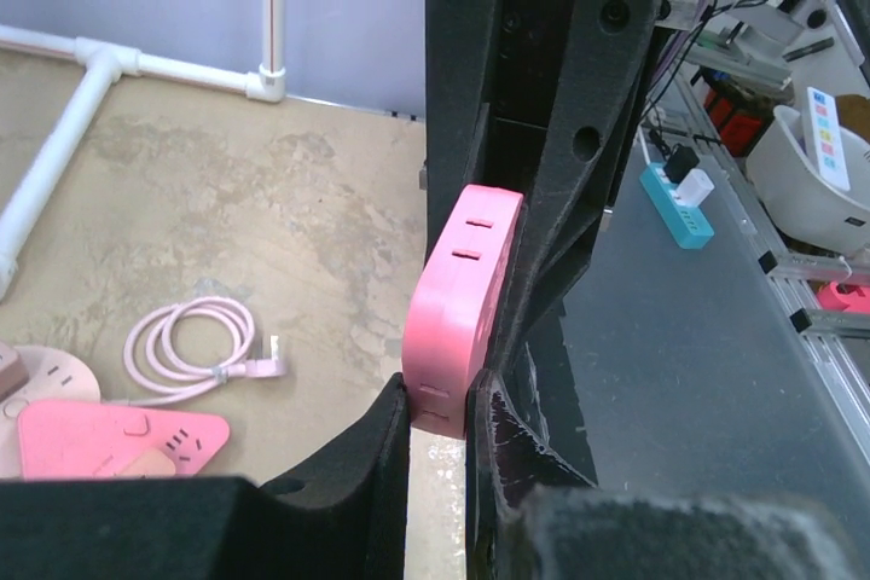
If a grayscale depth render shows close things white and distant things black, which would be whiter, the pink triangular power strip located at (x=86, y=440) or the pink slotted block located at (x=448, y=323)? Answer in JSON.
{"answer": "the pink slotted block"}

After a 90-degree clockwise rotation of the image, is the pink slotted block located at (x=448, y=323) positioned below or above the pink triangular power strip? Answer in JSON.
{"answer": "below"}

Would turning the camera right reduce the error in centring the pink triangular power strip? Answer in JSON.
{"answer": "no"}

To bring the camera into contact with one of the pink triangular power strip or the pink slotted block located at (x=448, y=323), which needs more travel? Answer in JSON.
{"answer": "the pink triangular power strip"}

